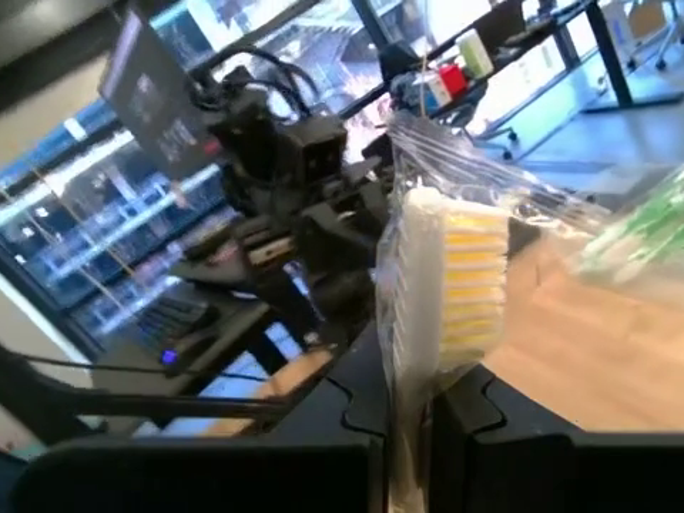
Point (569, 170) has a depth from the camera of 2.8 m.
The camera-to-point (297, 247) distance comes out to 0.4 m.
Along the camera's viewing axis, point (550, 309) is 0.5 m out.
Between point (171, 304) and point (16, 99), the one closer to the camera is point (171, 304).
